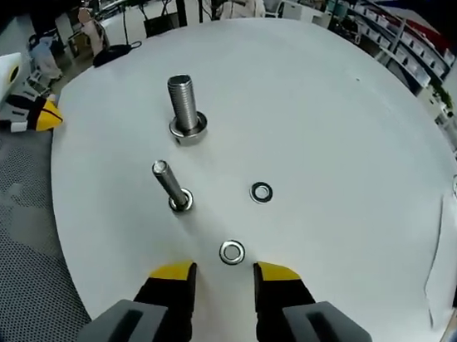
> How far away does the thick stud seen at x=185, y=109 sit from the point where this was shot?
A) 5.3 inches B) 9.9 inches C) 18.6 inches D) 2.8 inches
A
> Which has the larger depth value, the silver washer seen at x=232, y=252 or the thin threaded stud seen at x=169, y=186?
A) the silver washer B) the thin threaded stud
A
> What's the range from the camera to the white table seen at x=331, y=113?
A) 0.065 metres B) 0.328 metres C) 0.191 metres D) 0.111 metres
C
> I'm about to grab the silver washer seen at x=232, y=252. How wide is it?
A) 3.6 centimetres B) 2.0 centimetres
B
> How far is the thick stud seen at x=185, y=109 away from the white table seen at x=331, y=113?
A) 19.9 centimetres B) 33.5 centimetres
A
